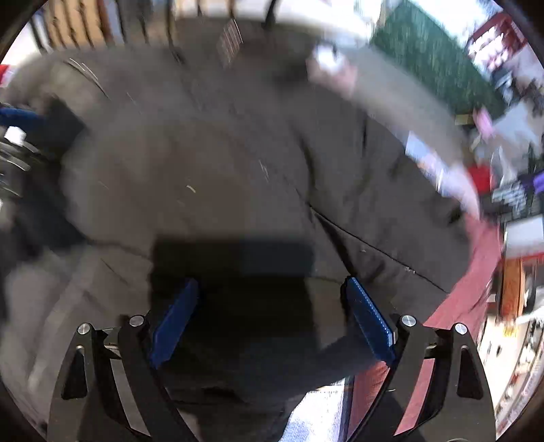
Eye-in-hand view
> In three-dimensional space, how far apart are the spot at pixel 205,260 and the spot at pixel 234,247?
18 mm.
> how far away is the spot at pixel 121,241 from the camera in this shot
99 mm.
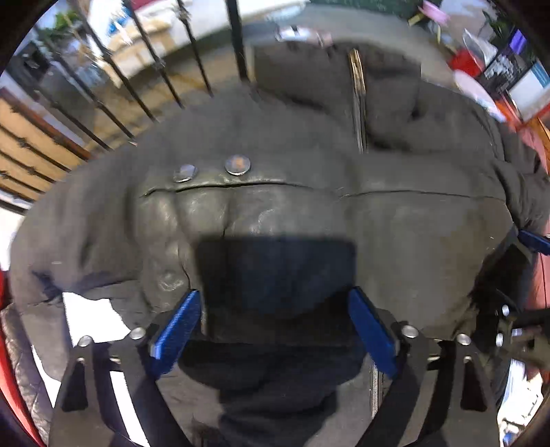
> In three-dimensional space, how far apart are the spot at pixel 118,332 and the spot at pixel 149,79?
1265 mm.
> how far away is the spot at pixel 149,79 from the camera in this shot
799 mm.
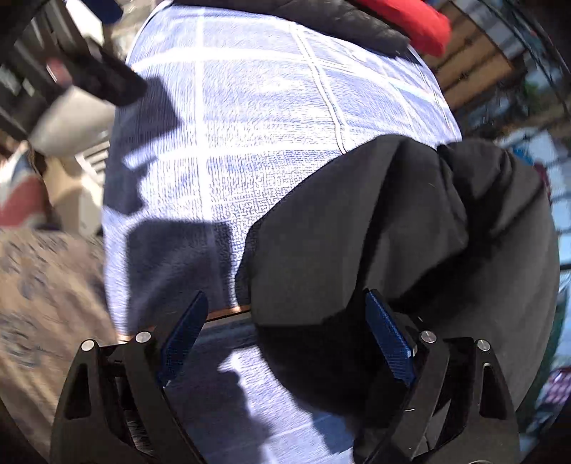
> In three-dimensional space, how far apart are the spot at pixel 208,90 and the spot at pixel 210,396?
244 mm.
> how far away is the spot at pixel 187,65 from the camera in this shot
154 mm.
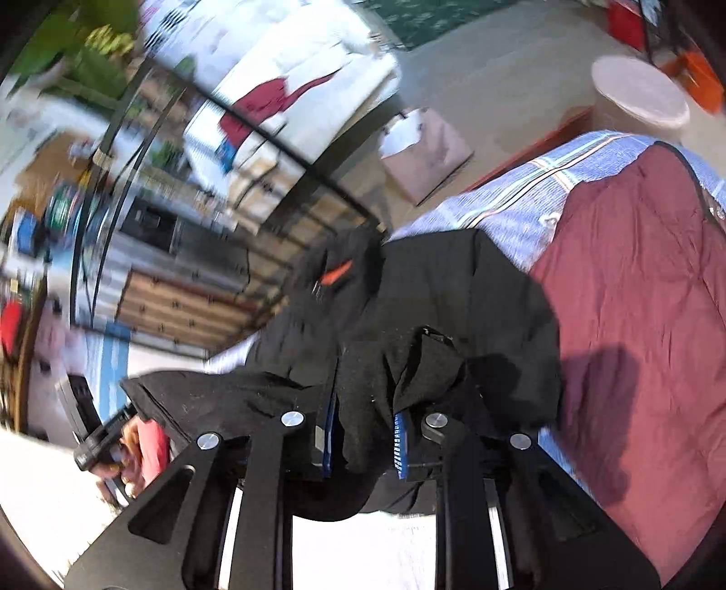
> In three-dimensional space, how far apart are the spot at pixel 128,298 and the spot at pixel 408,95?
1825 mm.
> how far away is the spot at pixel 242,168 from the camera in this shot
1214 mm.
